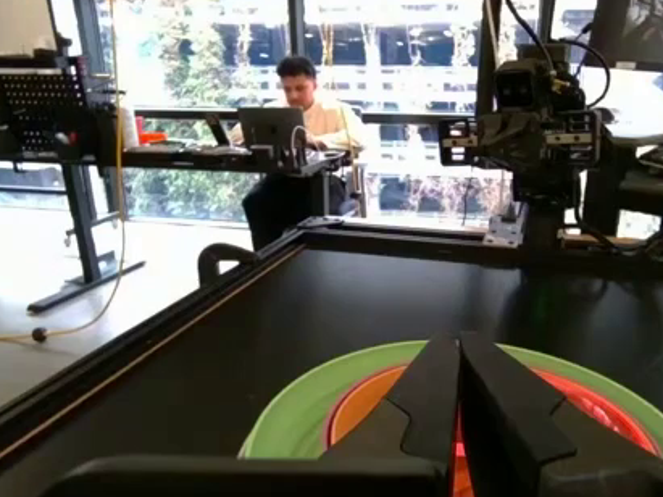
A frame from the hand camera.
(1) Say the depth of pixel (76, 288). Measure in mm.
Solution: About 3038 mm from the camera.
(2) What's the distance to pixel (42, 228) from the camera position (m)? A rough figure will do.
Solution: I'd say 3.90 m.
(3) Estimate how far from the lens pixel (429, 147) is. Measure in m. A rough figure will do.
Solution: The depth is 3.14 m.
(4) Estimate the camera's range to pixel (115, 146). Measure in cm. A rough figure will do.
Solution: It's about 235 cm away.
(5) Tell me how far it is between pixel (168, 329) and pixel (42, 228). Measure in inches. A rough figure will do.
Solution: approx 151 in
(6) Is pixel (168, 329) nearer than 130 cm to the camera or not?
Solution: Yes
